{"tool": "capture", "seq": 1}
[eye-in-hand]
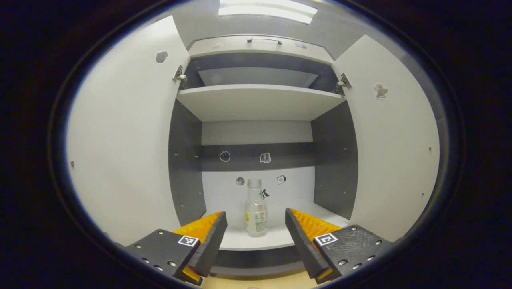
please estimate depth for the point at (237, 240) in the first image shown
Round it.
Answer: 28 centimeters
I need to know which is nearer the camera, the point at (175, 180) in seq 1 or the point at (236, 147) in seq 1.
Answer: the point at (175, 180) in seq 1
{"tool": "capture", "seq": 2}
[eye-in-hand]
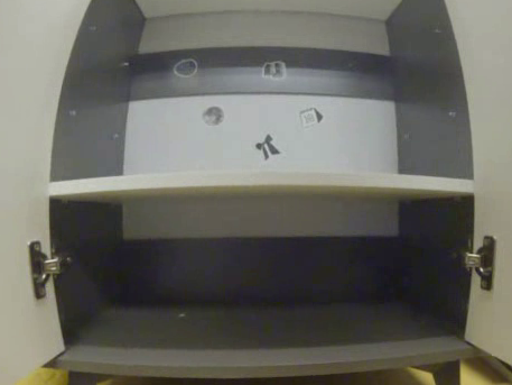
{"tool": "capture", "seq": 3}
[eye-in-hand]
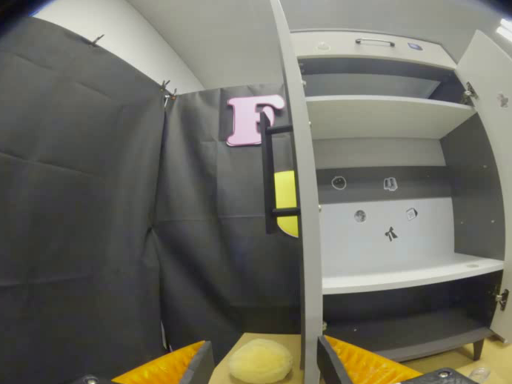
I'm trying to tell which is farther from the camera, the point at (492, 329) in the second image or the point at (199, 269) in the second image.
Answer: the point at (199, 269) in the second image
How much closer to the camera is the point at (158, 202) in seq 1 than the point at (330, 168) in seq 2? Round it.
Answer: 50 centimeters
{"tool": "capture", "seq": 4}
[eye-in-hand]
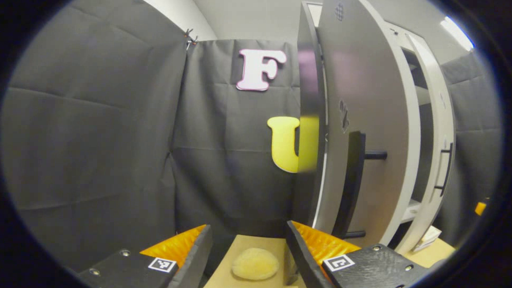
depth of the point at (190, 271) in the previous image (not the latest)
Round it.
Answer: 98 centimeters
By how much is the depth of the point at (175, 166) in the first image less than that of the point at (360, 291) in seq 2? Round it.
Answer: 30 centimeters
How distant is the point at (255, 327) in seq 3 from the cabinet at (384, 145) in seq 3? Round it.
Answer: 97 centimeters
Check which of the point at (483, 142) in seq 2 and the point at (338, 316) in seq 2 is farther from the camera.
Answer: the point at (338, 316) in seq 2
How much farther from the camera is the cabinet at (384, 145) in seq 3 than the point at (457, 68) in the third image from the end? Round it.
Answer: 32 centimeters
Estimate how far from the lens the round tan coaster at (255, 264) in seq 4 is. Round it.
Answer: 50 centimeters
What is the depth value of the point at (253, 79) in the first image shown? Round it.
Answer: 47 centimeters
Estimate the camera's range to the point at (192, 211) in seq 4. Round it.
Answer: 88 centimeters
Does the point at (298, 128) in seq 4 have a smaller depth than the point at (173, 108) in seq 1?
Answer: no
